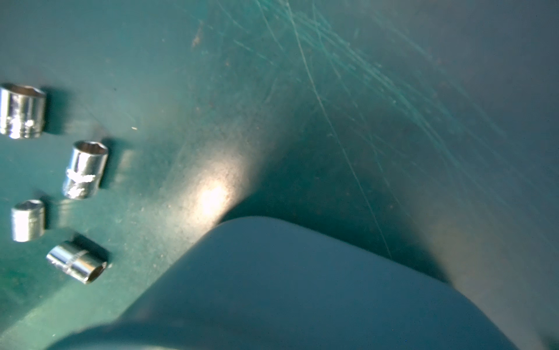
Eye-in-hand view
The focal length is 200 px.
Q1. How far ahead, along the approach direction, is the shiny chrome cylindrical socket near 90,153 from the gripper fingers?
A1. around 19 mm

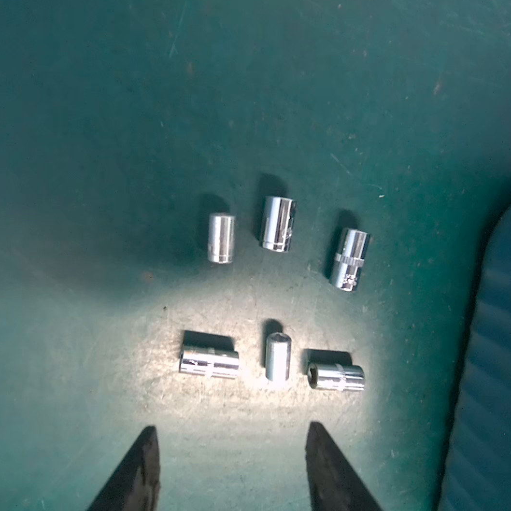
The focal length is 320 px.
Q2. How far ahead, along the approach direction, is the outer socket near 330,376 from the gripper fingers?
A2. around 45 mm

